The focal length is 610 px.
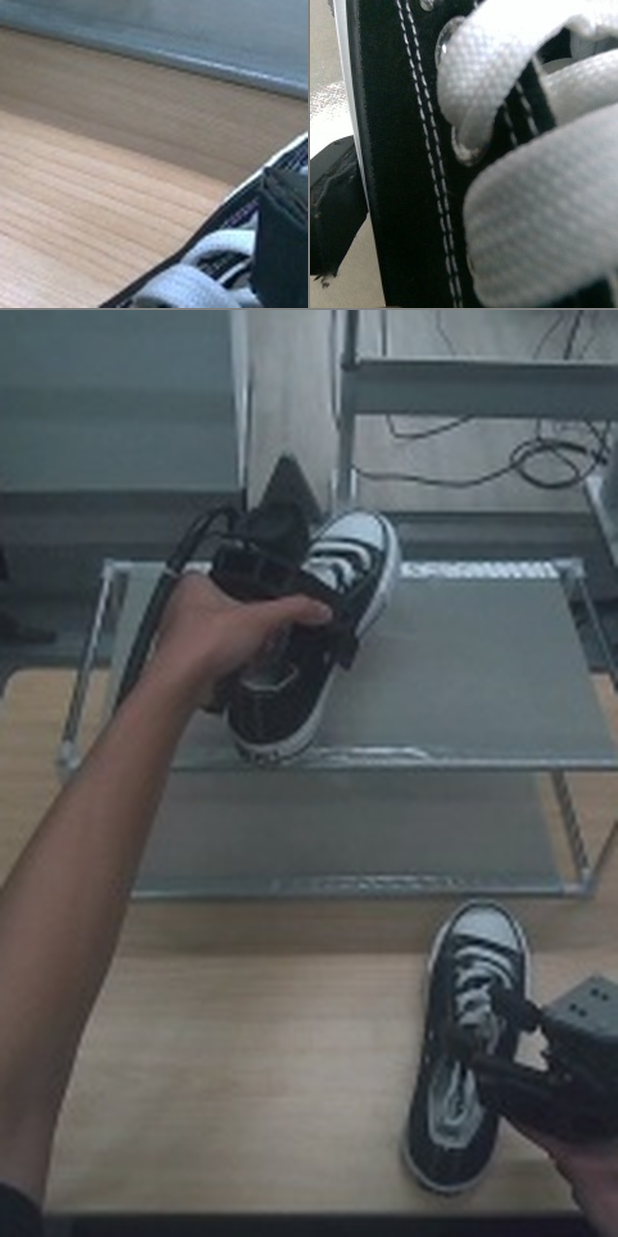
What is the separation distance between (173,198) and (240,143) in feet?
0.14

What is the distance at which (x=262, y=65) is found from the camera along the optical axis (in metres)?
0.30

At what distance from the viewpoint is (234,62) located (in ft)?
1.01

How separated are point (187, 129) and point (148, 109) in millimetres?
24

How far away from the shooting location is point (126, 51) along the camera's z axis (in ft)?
1.06

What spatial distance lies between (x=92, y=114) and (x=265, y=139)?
81 mm

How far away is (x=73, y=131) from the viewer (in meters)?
0.28

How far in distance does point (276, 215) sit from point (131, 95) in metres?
0.21

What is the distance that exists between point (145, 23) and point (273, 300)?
260 mm

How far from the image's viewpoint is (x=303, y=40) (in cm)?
31.7

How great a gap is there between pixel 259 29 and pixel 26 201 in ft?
0.51

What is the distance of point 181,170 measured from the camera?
263mm

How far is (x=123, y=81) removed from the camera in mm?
309

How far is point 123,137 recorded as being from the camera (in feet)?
0.92

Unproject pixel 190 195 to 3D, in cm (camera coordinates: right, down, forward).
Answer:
(1.4, 1.7, 25.3)

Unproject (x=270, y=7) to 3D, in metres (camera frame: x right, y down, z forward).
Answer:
(0.061, -0.079, 0.340)

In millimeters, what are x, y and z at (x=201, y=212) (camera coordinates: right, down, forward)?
(18, 23, 246)

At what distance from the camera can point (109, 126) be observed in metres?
0.29
